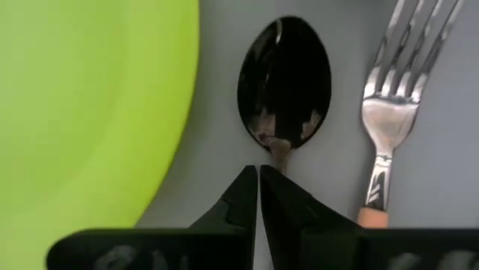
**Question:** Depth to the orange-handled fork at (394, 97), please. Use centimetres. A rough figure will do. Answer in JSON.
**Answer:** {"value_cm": 11}

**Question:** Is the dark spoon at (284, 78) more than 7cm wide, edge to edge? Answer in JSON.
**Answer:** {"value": false}

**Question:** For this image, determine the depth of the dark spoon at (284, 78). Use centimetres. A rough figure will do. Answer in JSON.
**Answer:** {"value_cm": 10}

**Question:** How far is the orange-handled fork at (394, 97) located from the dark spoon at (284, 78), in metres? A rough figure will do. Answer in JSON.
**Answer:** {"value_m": 0.05}

